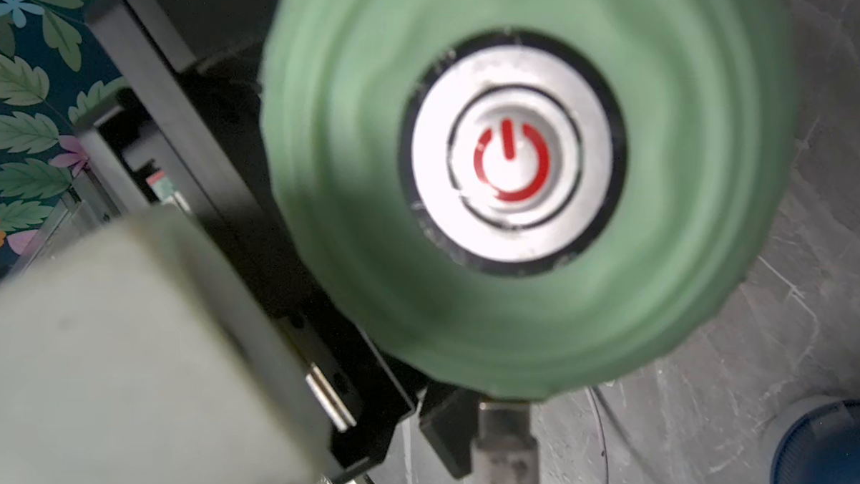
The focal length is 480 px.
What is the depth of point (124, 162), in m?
0.11
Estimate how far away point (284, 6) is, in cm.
6.8
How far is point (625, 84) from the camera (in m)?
0.06
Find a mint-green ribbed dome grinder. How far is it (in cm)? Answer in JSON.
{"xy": [532, 21], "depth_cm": 6.2}
